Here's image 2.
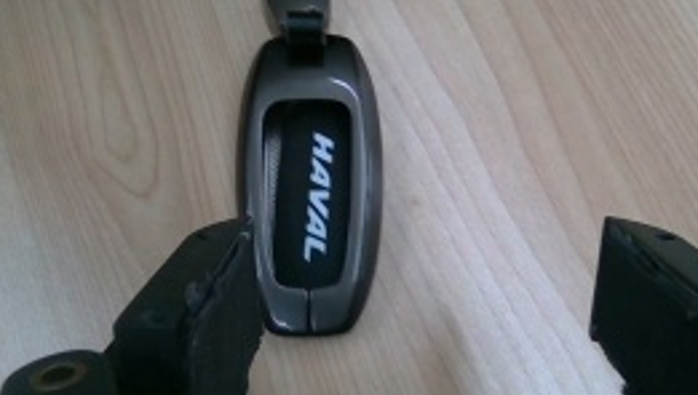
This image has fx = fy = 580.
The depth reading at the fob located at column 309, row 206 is 0.17 meters.
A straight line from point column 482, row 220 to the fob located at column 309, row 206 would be 0.05 meters long.
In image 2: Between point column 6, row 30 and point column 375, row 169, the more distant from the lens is point column 6, row 30.
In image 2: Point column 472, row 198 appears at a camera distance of 0.18 meters.
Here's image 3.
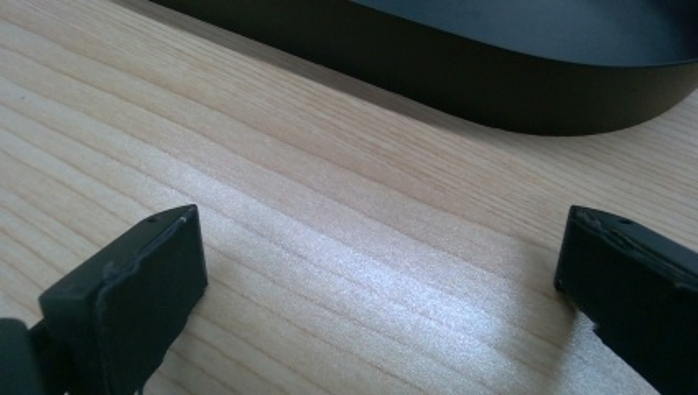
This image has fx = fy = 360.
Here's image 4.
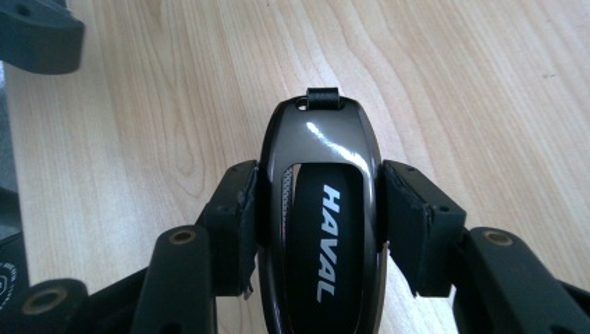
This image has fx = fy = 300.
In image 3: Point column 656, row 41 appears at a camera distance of 0.13 meters.
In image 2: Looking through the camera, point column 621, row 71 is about 0.19 meters away.
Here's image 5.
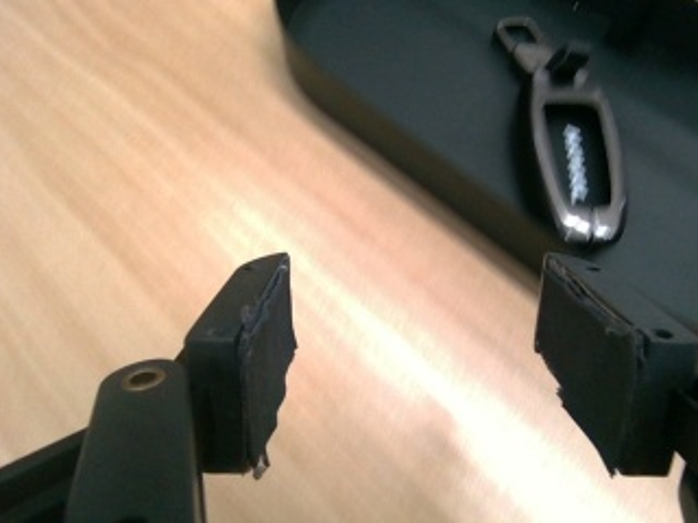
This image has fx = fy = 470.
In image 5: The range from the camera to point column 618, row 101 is 0.22 meters.
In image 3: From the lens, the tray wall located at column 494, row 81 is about 0.10 meters away.
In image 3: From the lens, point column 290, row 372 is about 0.09 meters away.
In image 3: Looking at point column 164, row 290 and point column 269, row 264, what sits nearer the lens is point column 164, row 290.
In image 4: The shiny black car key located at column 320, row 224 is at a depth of 0.09 meters.
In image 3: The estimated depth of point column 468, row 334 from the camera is 0.09 meters.
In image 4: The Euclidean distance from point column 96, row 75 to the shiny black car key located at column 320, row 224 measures 0.18 meters.
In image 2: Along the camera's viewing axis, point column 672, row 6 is 0.19 meters out.
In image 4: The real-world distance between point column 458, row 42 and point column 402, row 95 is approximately 0.05 meters.
